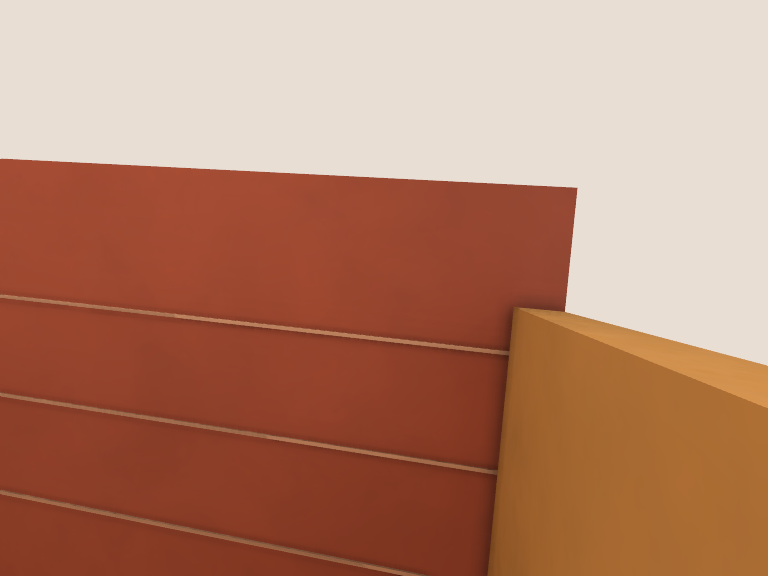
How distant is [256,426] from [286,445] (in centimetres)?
8.2

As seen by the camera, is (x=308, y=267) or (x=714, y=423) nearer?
(x=714, y=423)

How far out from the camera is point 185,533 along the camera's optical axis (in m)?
0.967

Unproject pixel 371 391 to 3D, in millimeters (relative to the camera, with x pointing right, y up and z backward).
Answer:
(-27, -226, -891)

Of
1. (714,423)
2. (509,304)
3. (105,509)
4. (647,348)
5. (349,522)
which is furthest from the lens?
(105,509)

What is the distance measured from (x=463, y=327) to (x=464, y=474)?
0.311m

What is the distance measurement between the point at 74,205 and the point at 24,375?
0.449 metres

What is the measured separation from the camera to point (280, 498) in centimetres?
92.8

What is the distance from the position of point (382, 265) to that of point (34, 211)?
0.889 metres

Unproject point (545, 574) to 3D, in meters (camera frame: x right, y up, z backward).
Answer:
(0.180, -0.320, -0.457)

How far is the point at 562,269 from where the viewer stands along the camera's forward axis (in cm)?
82.5

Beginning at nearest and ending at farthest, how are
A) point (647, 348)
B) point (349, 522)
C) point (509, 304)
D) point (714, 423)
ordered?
point (714, 423) < point (647, 348) < point (509, 304) < point (349, 522)

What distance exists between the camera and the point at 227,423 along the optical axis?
94.6cm

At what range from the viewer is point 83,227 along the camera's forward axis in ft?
3.271

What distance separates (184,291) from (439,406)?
2.100 ft

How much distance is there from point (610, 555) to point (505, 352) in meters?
0.548

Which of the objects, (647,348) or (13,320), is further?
(13,320)

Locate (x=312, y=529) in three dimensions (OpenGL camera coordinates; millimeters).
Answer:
(-161, -542, -918)

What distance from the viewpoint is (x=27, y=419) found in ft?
3.385

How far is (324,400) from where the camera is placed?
2.979 feet

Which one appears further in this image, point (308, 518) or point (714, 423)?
point (308, 518)

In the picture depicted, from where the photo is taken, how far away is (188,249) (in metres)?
0.954

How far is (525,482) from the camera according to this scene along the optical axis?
1.947 feet
